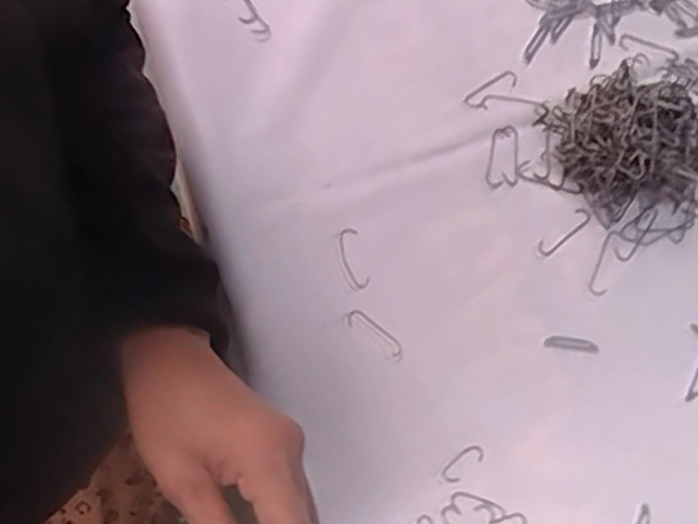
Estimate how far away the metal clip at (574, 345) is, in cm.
47.3
